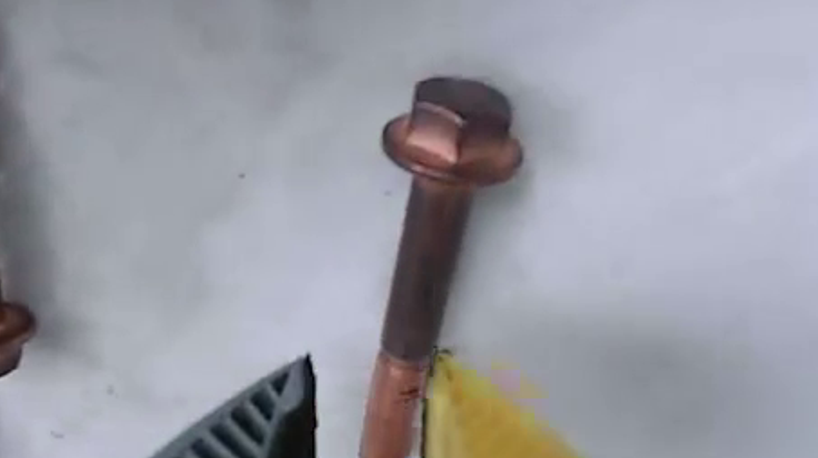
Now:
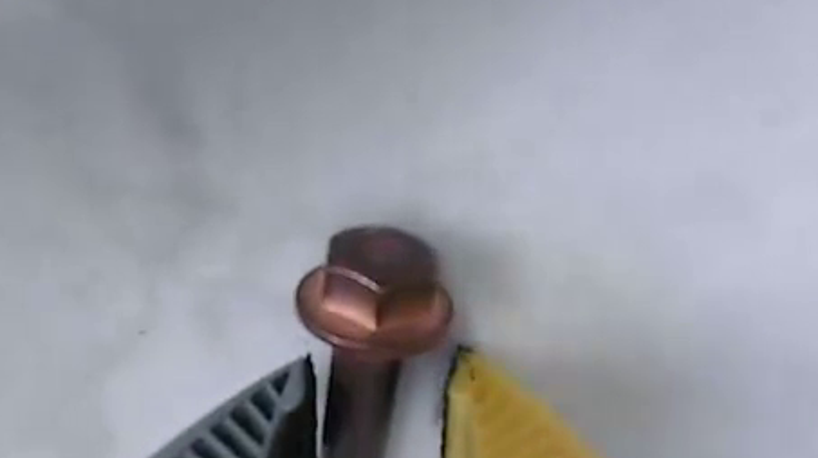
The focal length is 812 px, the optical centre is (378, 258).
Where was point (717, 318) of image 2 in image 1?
[774, 183]
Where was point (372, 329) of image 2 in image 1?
[452, 160]
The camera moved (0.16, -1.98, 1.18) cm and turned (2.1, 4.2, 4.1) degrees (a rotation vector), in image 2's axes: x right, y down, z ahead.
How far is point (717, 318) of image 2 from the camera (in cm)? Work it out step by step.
Match in image 1: (774, 183)
Lens distortion: small
Without the rotation = (774, 183) rotated by (-2.1, -4.2, -4.1) degrees = (697, 190)
Parallax in y = 190 - 318 = -128 px
Pixels from centre = 190 - 258 = -68 px
Depth = (focal length × move down - pixels from centre × move ahead) / parallax = (812 × (-1.98) - (-68) × 1.18) / (-128) = (-1607.76 - (-80.24)) / (-128) = -1527.52 / (-128) = 11.9 cm
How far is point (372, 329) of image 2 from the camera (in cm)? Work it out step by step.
Match in image 1: (452, 160)
Lens distortion: small
Without the rotation = (452, 160) rotated by (-2.1, -4.2, -4.1) degrees = (386, 187)
Parallax in y = 187 - 329 = -142 px
Pixels from centre = 187 - 258 = -71 px
Depth = (focal length × move down - pixels from centre × move ahead) / parallax = (812 × (-1.98) - (-71) × 1.18) / (-142) = (-1607.76 - (-83.78)) / (-142) = -1523.98 / (-142) = 10.7 cm
